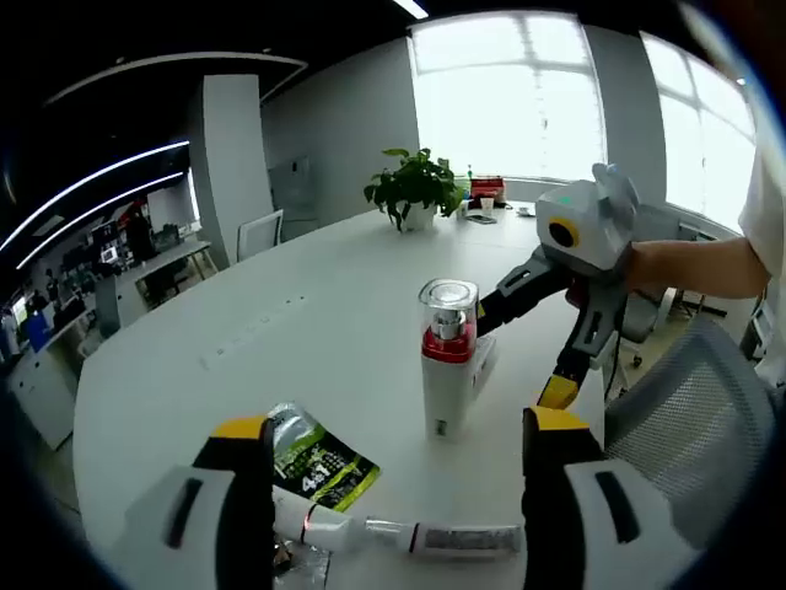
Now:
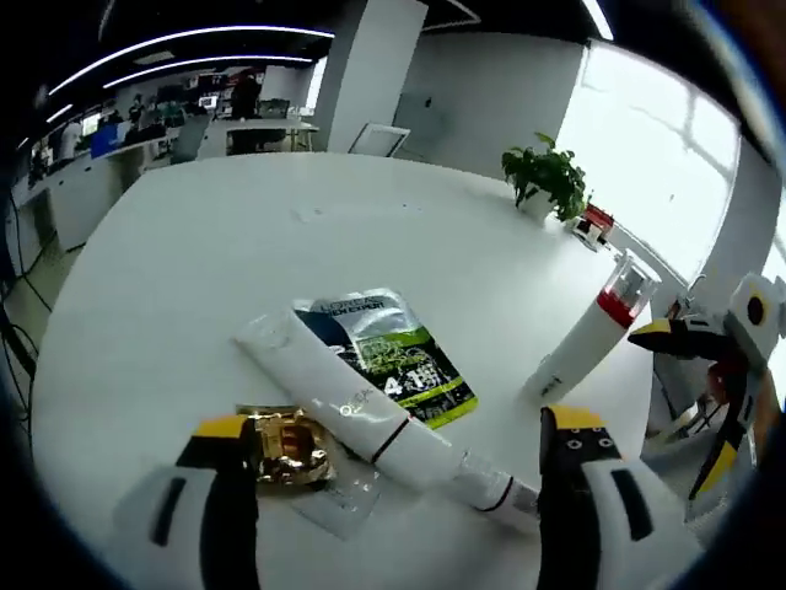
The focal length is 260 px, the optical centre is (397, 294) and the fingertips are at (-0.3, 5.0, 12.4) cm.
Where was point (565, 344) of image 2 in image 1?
[427, 392]
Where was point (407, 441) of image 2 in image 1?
[316, 525]
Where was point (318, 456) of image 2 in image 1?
[276, 547]
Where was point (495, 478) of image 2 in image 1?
[400, 531]
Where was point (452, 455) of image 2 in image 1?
[355, 525]
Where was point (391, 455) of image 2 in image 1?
[309, 537]
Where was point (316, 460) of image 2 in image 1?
[275, 550]
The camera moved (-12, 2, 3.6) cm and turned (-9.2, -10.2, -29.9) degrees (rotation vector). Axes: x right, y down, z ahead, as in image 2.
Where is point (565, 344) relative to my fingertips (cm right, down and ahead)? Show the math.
Match in image 1: (427, 392)
Lens distortion: too large to triangulate
Estimated depth ≈ 18.5 cm
Right of the camera ≈ 14.3 cm
Down from the camera ≈ 4.3 cm
From the fingertips = (right, down, depth) - fingertips = (14.3, 4.3, 18.5) - (-0.3, 5.0, 12.4) = (14.6, -0.7, 6.1) cm
Would closing now pinch that exact spot? no
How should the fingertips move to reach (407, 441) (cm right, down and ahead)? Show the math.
Match in image 1: (316, 525)
Lens distortion: too large to triangulate
Estimated depth ≈ 13.9 cm
Right of the camera ≈ 0.6 cm
Down from the camera ≈ 8.9 cm
From the fingertips = (right, down, depth) - fingertips = (0.6, 8.9, 13.9) - (-0.3, 5.0, 12.4) = (0.9, 3.9, 1.5) cm
Would closing now pinch that exact spot? no
